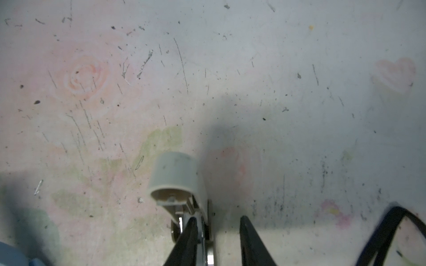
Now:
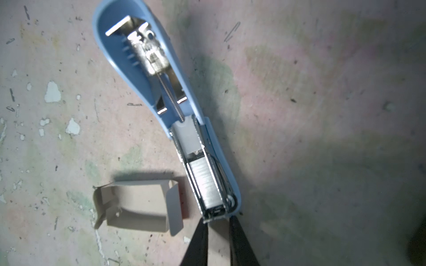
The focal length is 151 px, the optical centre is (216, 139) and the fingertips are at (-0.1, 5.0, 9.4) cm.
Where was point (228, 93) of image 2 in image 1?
[47, 228]
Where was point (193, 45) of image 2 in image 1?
[12, 204]
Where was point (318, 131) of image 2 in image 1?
[111, 229]
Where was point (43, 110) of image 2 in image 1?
out of view
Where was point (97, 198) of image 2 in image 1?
out of view
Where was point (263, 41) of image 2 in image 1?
[61, 187]
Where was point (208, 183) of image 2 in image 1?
out of view
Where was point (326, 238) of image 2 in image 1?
out of view
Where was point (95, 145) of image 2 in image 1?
out of view
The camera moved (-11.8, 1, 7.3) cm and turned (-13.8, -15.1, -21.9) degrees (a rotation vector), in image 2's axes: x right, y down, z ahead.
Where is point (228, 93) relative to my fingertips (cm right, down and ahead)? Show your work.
Match in image 1: (47, 228)
Lens distortion: small
Without the rotation = (47, 228) rotated by (13.8, 15.1, 21.9) degrees = (114, 128)
Disparity in x = 114 - 228 = -114 px
Pixels from centre = 114 - 216 = -102 px
Depth = (focal length * move right - pixels from centre * move ahead) / disparity = (151 * (-11.8) - (-102) * 7.3) / (-114) = (-1781.8 - (-744.6)) / (-114) = -1037.2 / (-114) = 9.1 cm
Right of the camera: about 0.7 cm
Down from the camera: about -2.6 cm
From the fingertips = (right, down, depth) - fingertips = (0.7, -2.6, 9.1) - (-0.1, 5.0, 9.4) = (0.8, -7.6, -0.3) cm
Between the fingers? no
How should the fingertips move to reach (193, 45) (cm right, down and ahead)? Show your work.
Match in image 1: (12, 204)
Lens distortion: small
Without the rotation = (12, 204) rotated by (13.8, 15.1, 21.9) degrees = (97, 102)
Disparity in x = 97 - 193 = -96 px
Pixels from centre = 97 - 216 = -119 px
Depth = (focal length * move right - pixels from centre * move ahead) / disparity = (151 * (-11.8) - (-119) * 7.3) / (-96) = (-1781.8 - (-868.7)) / (-96) = -913.1 / (-96) = 9.5 cm
Right of the camera: about -1.5 cm
Down from the camera: about -5.5 cm
From the fingertips = (right, down, depth) - fingertips = (-1.5, -5.5, 9.5) - (-0.1, 5.0, 9.4) = (-1.4, -10.5, 0.1) cm
Between the fingers? no
